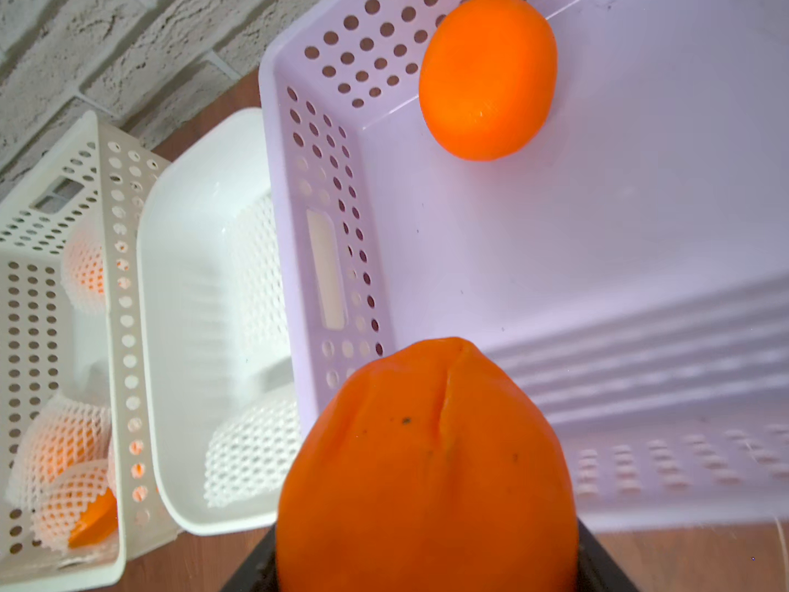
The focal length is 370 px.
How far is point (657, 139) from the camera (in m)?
0.196
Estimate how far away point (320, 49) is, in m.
0.219
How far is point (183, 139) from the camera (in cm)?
39.5
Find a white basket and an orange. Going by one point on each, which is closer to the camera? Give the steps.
White basket: pixel (41, 346), depth ≈ 41.5 cm
Orange: pixel (488, 66), depth ≈ 18.4 cm
Comparison: 18.4 < 41.5
Closer to the camera: orange
